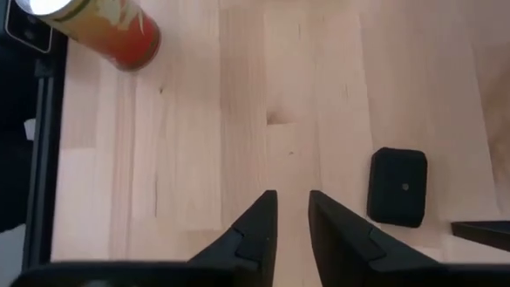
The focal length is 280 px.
Is it an upward or downward move in the gripper's image to point at the can? -> Up.
camera to the can distance pls
I need it in centimeters. A rough figure will do. -> 24 centimetres.
how far r the fingers from the small black block at (396, 203)
I need it in centimeters. A rough figure will do. -> 14 centimetres.
how far is the can off the gripper centerline, left or right, in centimeters? A rough figure will do. -> 15 centimetres to the left.
